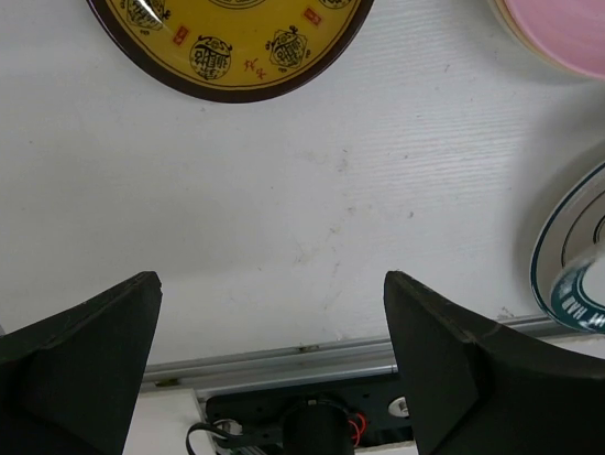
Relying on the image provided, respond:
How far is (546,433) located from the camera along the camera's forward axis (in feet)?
0.191

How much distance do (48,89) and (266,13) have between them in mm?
135

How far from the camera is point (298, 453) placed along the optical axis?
34.9cm

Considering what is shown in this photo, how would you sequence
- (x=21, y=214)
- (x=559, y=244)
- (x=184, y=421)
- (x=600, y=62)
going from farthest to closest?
(x=184, y=421), (x=559, y=244), (x=21, y=214), (x=600, y=62)

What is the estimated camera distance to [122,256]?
30.8cm

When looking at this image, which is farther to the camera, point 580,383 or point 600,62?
point 600,62

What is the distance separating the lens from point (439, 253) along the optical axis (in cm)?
33.0

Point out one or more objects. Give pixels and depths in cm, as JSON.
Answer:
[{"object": "yellow-and-black plate", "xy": [233, 18], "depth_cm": 22.8}]

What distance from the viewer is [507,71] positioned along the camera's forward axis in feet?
0.867

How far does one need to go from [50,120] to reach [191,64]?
99 mm

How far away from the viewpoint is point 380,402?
413mm

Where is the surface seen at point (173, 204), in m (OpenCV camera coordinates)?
(-0.088, -0.016, 0.290)

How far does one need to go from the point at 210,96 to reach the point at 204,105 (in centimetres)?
2.4

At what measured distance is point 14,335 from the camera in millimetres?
88

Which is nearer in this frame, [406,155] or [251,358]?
[406,155]

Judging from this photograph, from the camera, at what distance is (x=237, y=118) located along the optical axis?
0.868ft

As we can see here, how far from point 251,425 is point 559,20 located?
15.93 inches

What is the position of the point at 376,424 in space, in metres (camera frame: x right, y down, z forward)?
(0.074, 0.196, 0.427)
